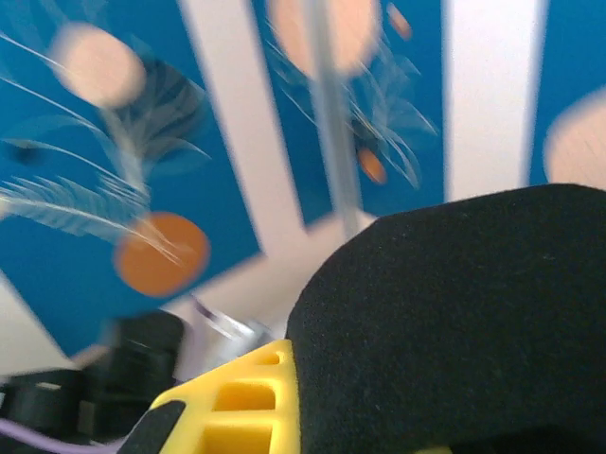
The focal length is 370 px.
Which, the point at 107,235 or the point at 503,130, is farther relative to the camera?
the point at 107,235

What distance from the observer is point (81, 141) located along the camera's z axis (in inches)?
22.03

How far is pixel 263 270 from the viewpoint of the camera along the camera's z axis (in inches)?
32.82

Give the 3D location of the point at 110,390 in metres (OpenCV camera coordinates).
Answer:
(-0.161, 0.138, 0.312)

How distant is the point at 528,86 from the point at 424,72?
0.16m

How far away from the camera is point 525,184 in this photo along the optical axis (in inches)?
20.18

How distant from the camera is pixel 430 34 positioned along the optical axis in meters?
0.53

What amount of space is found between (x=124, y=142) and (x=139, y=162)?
0.04 metres

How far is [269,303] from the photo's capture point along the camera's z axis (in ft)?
2.87

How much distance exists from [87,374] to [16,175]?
35.1cm

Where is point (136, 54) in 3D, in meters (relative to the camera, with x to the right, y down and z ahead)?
(-0.251, -0.264, 0.564)

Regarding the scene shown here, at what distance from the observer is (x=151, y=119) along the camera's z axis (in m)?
0.60

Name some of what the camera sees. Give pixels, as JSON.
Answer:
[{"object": "fabric", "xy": [454, 323]}]

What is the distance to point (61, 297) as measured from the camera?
0.61m

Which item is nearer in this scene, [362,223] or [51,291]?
[51,291]

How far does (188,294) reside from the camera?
2.450ft

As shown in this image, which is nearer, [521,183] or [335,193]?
[521,183]

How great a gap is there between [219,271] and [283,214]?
0.604 ft
